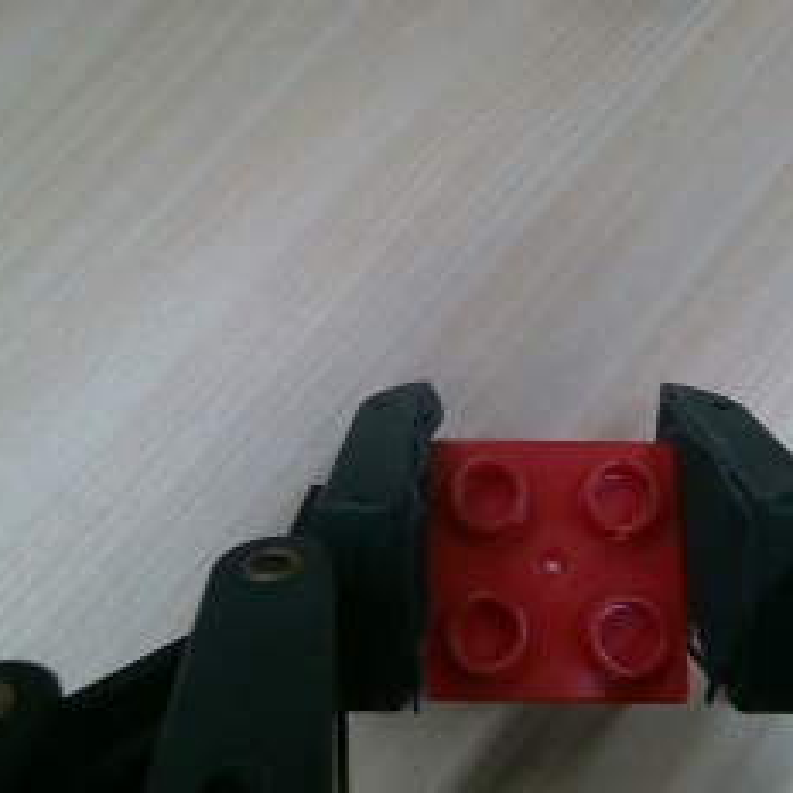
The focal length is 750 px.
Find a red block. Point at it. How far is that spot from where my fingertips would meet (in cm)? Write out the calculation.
Where the fingertips would meet: pixel (544, 459), depth ≈ 11.4 cm
Red block: pixel (555, 555), depth ≈ 8.5 cm
Forward = object depth − fingertip depth = 8.5 − 11.4 = -2.9 cm
Right of the fingertips ≈ -0.1 cm
Down from the fingertips ≈ 0.9 cm
Distance = √(forward² + right² + down²) = √((-2.9)² + (-0.1)² + 0.9²) = 3.0 cm
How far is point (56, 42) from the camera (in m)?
0.14
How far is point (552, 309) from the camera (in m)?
0.12
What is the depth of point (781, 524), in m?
0.07
